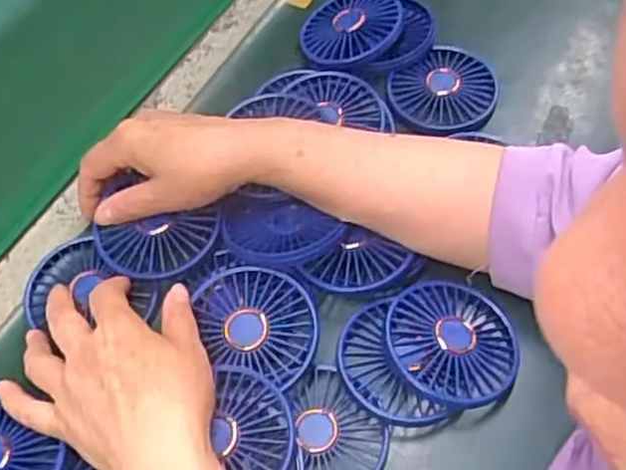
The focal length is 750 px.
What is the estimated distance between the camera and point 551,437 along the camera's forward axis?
1.490 feet

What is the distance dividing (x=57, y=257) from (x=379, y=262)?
22.1 cm

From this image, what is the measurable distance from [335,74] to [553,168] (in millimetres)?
192

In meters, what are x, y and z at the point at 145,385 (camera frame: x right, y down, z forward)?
(-0.087, 0.078, 0.392)

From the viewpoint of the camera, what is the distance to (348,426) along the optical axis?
0.474 metres

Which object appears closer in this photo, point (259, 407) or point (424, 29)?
point (259, 407)

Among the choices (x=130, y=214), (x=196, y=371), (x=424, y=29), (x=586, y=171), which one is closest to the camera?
(x=196, y=371)

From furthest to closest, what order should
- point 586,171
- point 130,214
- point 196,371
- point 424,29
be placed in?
1. point 424,29
2. point 130,214
3. point 586,171
4. point 196,371

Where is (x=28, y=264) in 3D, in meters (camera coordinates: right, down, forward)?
(-0.199, 0.021, 0.531)

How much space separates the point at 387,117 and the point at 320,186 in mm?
130

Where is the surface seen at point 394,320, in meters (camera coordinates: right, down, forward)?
(0.052, 0.054, 0.475)

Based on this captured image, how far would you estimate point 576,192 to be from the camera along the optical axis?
0.447m

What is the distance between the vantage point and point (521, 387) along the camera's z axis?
1.552 feet

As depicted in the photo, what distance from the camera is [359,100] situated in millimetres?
568

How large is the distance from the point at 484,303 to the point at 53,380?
272mm

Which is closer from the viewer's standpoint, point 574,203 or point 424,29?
point 574,203

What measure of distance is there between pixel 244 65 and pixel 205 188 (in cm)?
18.5

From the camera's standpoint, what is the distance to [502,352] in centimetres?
47.2

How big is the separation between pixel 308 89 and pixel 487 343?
23.5cm

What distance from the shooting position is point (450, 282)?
49.5 cm

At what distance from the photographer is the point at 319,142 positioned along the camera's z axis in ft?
1.537

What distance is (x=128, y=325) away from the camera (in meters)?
0.422

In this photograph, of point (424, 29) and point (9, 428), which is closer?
point (9, 428)
